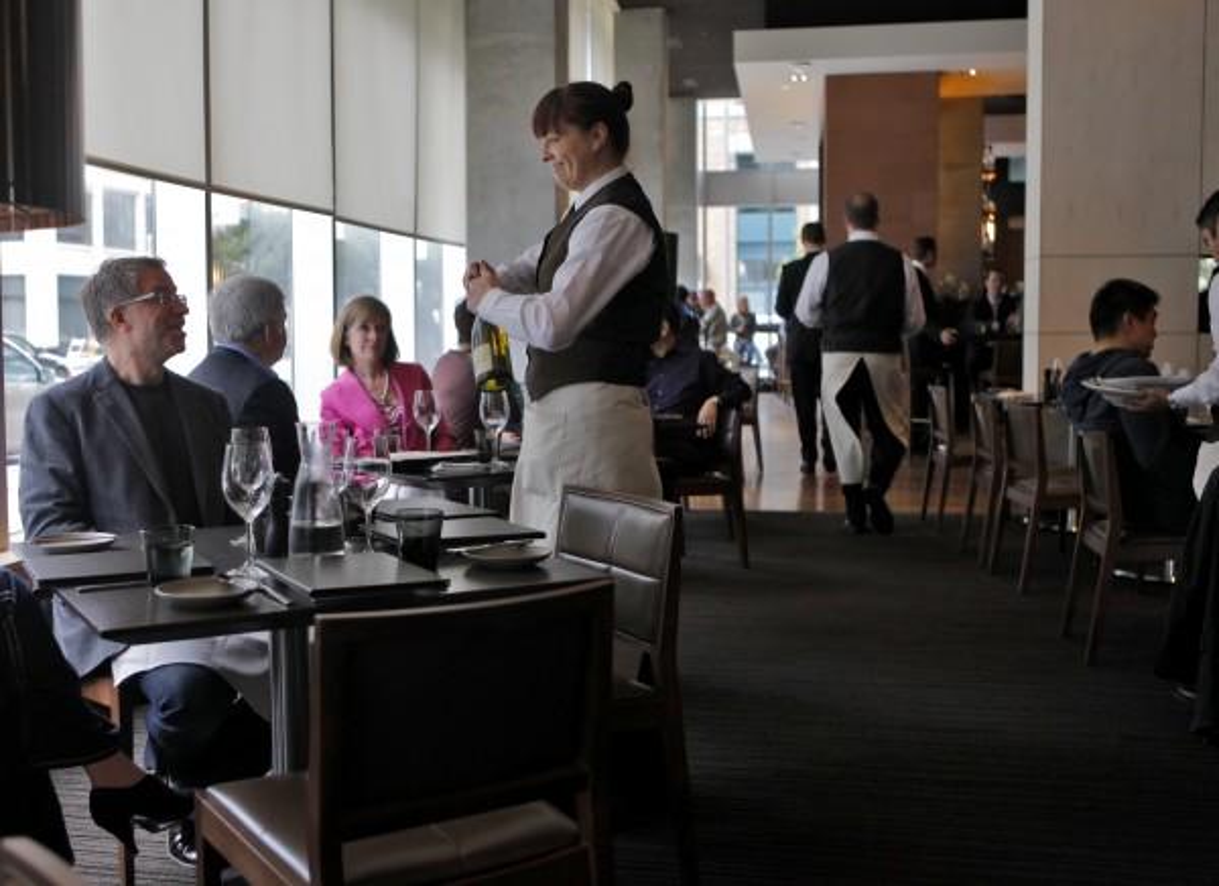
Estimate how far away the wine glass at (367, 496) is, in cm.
254.5
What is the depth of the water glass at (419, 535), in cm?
227.5
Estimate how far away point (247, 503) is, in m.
2.271
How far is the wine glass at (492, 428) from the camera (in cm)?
404.7
